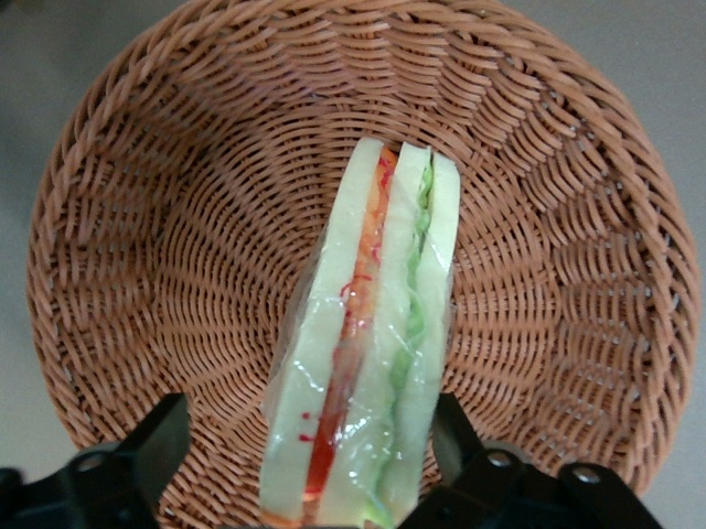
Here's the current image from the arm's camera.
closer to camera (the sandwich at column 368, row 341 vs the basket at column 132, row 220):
the sandwich
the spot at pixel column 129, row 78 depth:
17.5 centimeters
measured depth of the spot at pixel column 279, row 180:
22.5 centimeters
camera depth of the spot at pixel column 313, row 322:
14.0 centimeters
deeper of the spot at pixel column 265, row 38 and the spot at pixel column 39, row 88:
the spot at pixel column 39, row 88
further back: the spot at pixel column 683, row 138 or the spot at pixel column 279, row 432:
the spot at pixel column 683, row 138
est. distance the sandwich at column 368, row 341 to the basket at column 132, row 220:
15.7 centimeters
